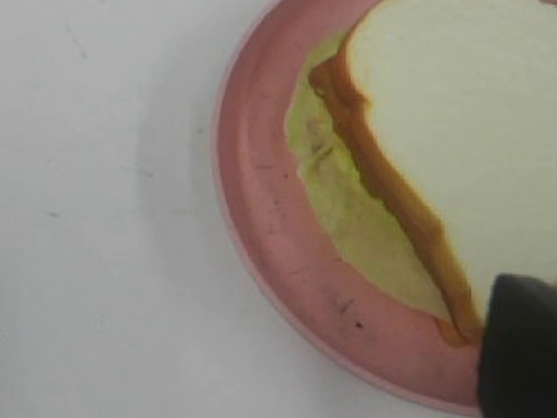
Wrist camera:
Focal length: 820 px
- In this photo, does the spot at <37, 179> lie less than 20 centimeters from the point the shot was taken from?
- no
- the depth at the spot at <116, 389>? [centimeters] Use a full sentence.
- The range from the camera to the spot at <116, 389> is 33.0 centimeters.
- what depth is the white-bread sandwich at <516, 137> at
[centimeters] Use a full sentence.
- The white-bread sandwich at <516, 137> lies at roughly 31.4 centimeters from the camera.
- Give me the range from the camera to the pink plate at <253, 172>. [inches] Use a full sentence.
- Relative to the camera, the pink plate at <253, 172> sits at a depth of 14.0 inches.
